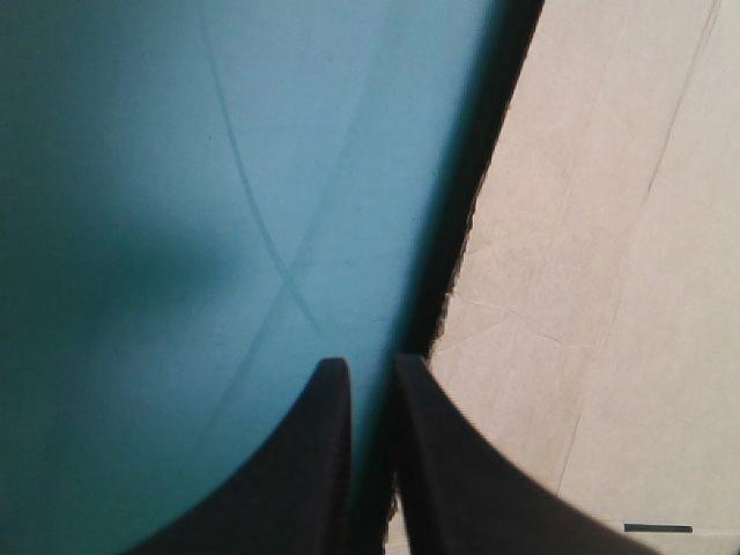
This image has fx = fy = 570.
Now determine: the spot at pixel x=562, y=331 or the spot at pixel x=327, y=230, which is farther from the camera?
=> the spot at pixel x=562, y=331
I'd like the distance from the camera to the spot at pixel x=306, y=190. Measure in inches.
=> 7.8 inches
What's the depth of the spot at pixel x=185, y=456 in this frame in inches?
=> 7.6 inches
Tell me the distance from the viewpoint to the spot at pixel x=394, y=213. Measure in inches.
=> 8.4 inches
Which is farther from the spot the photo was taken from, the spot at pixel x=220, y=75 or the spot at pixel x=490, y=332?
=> the spot at pixel x=490, y=332
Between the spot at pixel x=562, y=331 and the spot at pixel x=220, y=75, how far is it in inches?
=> 7.5 inches
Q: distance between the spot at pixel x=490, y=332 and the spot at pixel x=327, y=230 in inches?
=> 3.7 inches
